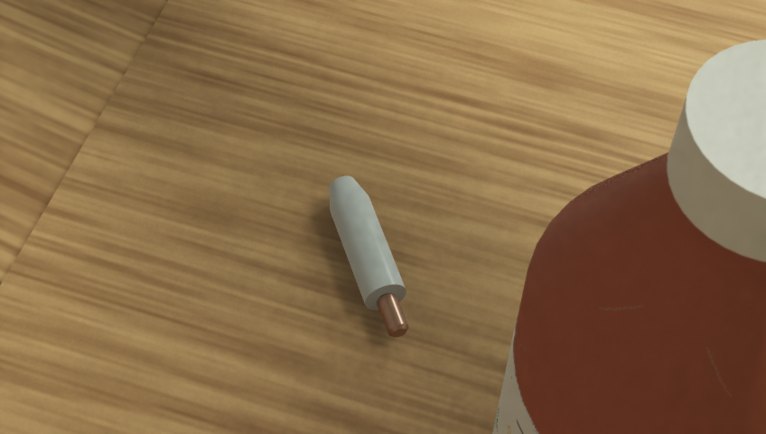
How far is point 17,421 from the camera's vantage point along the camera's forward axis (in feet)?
1.11

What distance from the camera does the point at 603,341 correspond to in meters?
0.21

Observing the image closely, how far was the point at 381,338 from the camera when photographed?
356 mm

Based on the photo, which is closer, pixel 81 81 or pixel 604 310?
pixel 604 310

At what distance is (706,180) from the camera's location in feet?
0.62

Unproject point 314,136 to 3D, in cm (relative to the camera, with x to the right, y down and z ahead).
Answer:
(-1.9, -2.3, 39.4)

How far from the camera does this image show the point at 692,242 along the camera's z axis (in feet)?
0.66

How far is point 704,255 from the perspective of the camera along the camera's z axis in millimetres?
200

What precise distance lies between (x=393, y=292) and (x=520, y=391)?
0.12 metres

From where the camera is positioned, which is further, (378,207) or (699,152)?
(378,207)

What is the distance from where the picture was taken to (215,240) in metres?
0.37

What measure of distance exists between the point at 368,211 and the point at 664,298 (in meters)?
0.17

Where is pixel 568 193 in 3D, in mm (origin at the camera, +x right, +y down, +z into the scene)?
(51, -6, 385)

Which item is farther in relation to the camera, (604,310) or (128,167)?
(128,167)

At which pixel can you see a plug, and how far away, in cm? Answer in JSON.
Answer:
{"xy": [368, 252], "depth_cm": 35.8}

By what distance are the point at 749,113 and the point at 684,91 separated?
0.729ft

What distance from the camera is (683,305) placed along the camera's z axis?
0.20m

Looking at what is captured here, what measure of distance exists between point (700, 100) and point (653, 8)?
0.24m
